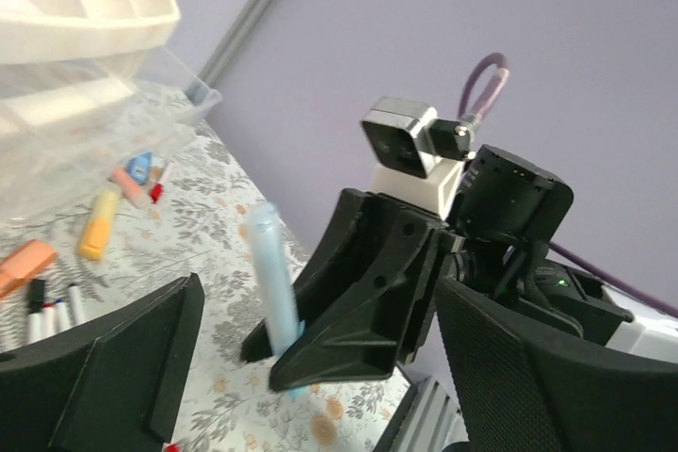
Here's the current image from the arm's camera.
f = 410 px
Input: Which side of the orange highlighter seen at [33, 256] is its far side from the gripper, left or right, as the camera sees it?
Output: Left.
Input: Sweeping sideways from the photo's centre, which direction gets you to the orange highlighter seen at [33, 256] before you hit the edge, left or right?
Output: Left.
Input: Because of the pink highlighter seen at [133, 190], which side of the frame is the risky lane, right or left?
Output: Left.
